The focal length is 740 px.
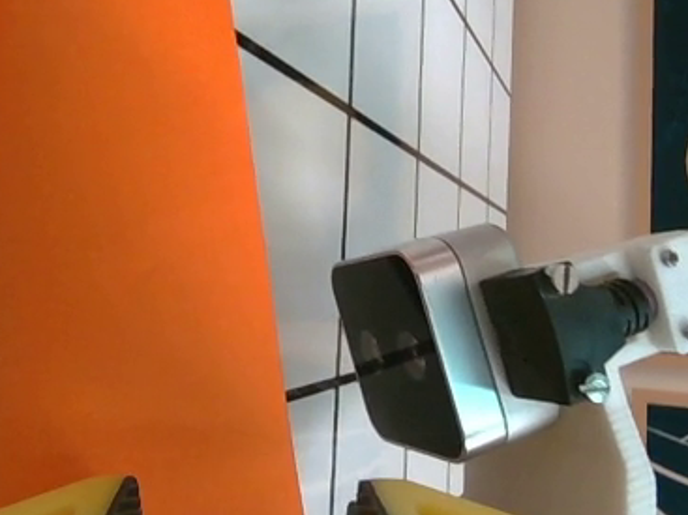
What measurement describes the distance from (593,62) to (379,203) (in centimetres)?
42.6

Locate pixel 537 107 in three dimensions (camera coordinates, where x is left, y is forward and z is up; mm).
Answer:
(-166, 672, 131)

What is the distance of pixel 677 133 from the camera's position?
0.65 metres

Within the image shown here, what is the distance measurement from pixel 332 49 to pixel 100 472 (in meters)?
0.19

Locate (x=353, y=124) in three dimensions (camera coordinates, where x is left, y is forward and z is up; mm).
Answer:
(-3, 282, 50)

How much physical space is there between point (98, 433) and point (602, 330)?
3.42 inches

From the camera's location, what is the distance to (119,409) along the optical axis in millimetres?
102

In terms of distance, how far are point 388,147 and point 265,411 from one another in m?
0.23

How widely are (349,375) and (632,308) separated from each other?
16.1 centimetres

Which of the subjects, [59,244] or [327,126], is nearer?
[59,244]

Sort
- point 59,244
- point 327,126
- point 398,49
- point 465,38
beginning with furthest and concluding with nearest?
point 465,38
point 398,49
point 327,126
point 59,244

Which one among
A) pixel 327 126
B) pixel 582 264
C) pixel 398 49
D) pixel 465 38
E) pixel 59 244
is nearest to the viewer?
pixel 59 244

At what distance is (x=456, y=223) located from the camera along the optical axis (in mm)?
465

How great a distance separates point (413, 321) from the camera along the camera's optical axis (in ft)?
0.48

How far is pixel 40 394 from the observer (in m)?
0.10

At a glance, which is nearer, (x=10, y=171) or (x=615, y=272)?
(x=10, y=171)

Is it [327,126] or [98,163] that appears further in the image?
[327,126]

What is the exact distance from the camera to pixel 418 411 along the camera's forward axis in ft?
0.50

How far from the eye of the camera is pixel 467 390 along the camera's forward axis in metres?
0.14

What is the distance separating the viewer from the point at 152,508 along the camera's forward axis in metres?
0.10

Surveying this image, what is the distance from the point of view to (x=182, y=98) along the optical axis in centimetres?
11.0

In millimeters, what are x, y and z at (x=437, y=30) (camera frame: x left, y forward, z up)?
(-49, 402, 121)

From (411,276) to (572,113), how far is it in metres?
0.57
